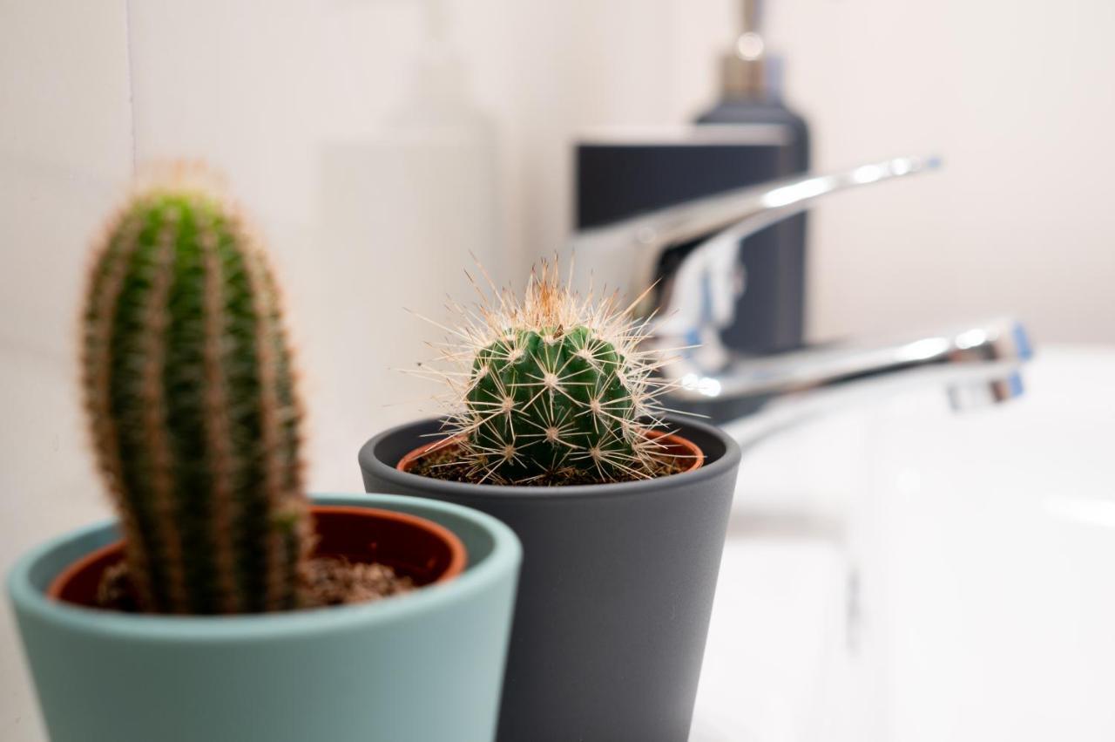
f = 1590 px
<question>How much distance lies between the pot rim located at <266, 622> and the faucet spout located at <859, 375>, point to point? A rough figure will do. Don't use digits.</question>
<answer>Thirty-four centimetres</answer>
<question>Would you say the chrome faucet sits under 20 centimetres away from the camera? Write 1 for yes and 0 for no.</question>
<answer>0</answer>
<question>Is the potted cactus located at <241, 530> farther from the camera than the faucet spout, or is it the other way around?</question>
<answer>The faucet spout</answer>
<question>Judging by depth only, is the pot rim located at <266, 622> nearer to the viewer than the terracotta inner pot located at <334, 539>? Write 1 for yes and 0 for no.</question>
<answer>1</answer>
<question>So which is further, the tall columnar cactus located at <196, 404> or pixel <76, 138>?</question>
<answer>Pixel <76, 138></answer>
<question>I'd like the distance from the camera to pixel <1058, 375>. A rough figure will do. Don't use digits.</question>
<answer>Sixty-eight centimetres</answer>
<question>Out of pixel <220, 424> and pixel <26, 479>, which one is the farther away?</question>
<answer>Pixel <26, 479></answer>
